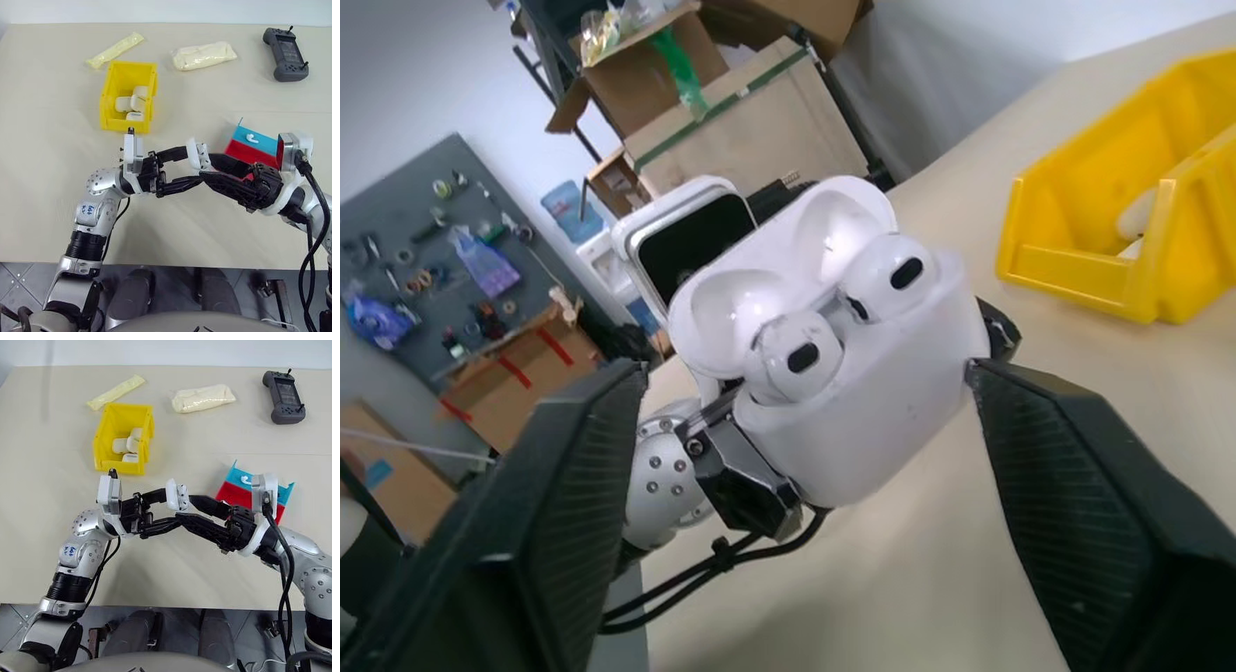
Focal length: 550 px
Prompt: How far apart, point to point, are the point at (x=1222, y=145) and the white case at (x=880, y=392)? Round it.
Response: 25 cm

Prompt: depth of the point at (x=636, y=96) relative to the white case at (x=880, y=392), how much more
Round it.
Response: 87 cm

Prompt: Work out how far the point at (x=1187, y=165) is from the point at (x=866, y=368). Round it.
Response: 24 cm

Prompt: How far does the point at (x=1032, y=562) sit from the point at (x=636, y=96)? Round it.
Response: 105 cm

Prompt: Checking: how far is the point at (x=1163, y=225) from the point at (x=843, y=178)? Round it.
Response: 22 cm

Prompt: Along the viewing direction, how far away is the point at (x=843, y=178)? Round it.
Response: 12 cm

Prompt: Compare the depth of the point at (x=866, y=368) and the point at (x=1163, y=225); which is closer to the camera?
Response: the point at (x=866, y=368)

